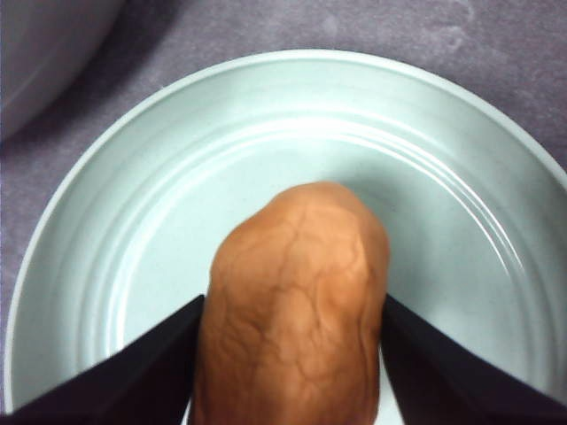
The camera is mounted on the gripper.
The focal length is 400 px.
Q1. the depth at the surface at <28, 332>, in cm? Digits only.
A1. 14.8

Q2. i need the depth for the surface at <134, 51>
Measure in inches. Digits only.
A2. 7.3

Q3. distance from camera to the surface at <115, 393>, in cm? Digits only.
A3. 7.3

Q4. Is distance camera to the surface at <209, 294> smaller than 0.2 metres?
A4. yes

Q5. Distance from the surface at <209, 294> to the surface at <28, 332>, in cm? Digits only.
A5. 9.2

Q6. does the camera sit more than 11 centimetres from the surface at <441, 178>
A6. yes

